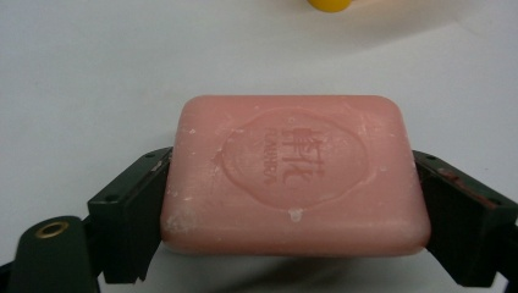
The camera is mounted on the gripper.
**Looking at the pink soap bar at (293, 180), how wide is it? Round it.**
I'd estimate 0.05 metres.

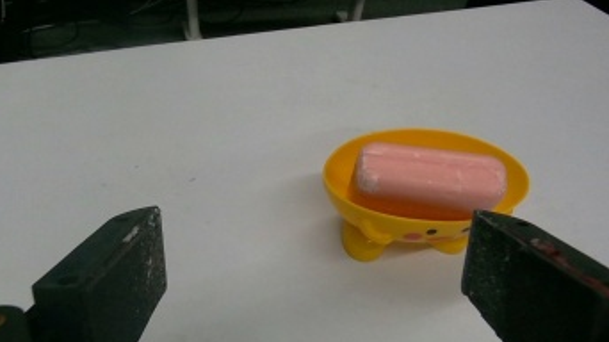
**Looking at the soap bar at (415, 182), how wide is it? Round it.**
I'd estimate 0.04 metres.

